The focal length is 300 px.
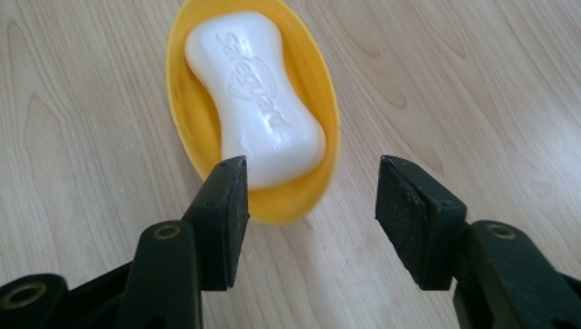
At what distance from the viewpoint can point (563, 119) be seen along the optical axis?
8.19 inches

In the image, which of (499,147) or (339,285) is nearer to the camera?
(339,285)

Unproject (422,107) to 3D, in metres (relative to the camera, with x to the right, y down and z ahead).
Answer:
(0.091, -0.039, 0.204)

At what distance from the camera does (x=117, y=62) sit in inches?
7.81

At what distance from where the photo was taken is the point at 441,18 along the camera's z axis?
22.4cm

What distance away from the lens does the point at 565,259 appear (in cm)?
18.3

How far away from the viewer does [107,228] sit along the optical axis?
6.77 inches

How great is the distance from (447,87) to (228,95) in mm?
157

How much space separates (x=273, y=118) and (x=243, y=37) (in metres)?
0.045

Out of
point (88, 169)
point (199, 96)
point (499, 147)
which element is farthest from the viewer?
point (499, 147)

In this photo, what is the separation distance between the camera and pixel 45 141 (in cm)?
18.2

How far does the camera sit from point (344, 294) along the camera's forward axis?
0.560 ft

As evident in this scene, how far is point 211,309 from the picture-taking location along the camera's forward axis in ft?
0.540

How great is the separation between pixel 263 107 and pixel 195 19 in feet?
0.200

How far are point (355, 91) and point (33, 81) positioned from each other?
211 mm

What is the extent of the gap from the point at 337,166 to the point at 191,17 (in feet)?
0.387

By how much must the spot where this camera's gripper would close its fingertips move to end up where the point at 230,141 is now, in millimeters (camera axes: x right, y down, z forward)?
(-36, -17, 27)

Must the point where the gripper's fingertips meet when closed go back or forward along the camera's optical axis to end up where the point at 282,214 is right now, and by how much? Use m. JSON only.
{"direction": "forward", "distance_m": 0.030}

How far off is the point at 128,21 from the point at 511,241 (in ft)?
0.805

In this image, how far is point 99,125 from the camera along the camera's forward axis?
7.35 inches

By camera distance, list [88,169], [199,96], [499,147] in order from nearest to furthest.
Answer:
1. [199,96]
2. [88,169]
3. [499,147]

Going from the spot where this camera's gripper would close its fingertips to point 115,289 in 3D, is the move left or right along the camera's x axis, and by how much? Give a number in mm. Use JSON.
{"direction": "left", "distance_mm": 46}

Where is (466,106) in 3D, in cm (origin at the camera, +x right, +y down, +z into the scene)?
(12.3, -4.0, 20.6)

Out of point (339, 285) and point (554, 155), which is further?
point (554, 155)

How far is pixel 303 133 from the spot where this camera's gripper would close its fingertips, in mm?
36

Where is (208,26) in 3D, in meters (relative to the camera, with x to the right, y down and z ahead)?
(-0.041, -0.069, 0.149)
